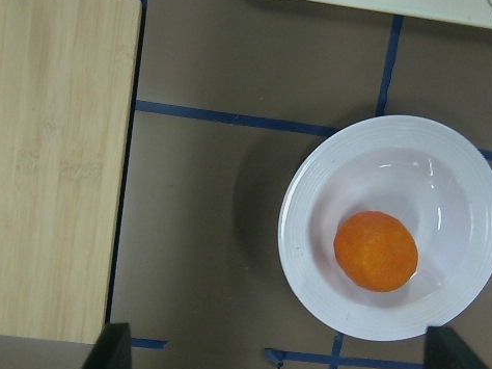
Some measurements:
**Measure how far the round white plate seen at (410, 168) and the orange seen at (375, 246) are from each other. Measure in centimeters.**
9.5

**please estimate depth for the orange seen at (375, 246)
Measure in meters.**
0.424

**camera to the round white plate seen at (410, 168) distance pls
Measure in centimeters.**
46.9

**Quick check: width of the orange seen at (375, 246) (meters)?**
0.075

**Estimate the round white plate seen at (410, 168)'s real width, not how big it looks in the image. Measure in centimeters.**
21.9

